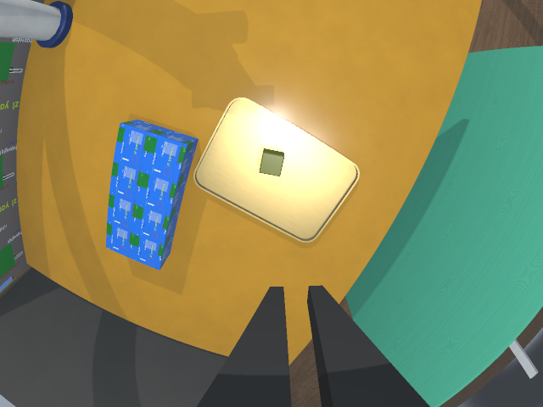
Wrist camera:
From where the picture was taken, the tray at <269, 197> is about 0.395 m away.
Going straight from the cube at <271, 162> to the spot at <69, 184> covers 0.388 m.
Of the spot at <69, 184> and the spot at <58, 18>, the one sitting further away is the spot at <69, 184>.
